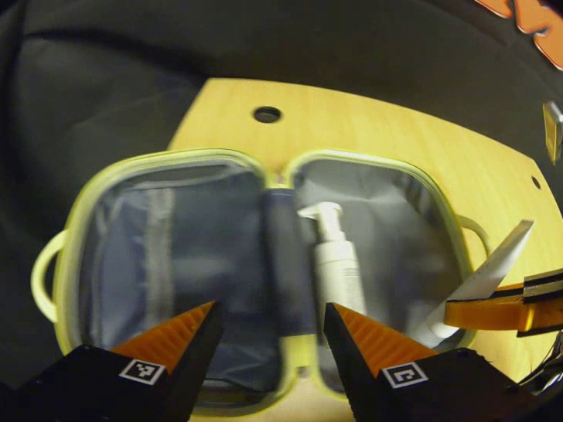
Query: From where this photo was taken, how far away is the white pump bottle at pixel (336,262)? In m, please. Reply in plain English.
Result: Maybe 0.250 meters.
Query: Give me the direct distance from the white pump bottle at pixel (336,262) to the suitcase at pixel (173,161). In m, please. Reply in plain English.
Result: Around 0.225 meters.
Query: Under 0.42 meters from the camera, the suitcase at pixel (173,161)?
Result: Yes.
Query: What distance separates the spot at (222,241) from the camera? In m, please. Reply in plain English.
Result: I'd say 0.252 meters.
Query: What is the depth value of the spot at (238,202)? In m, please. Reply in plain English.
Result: Roughly 0.275 meters.
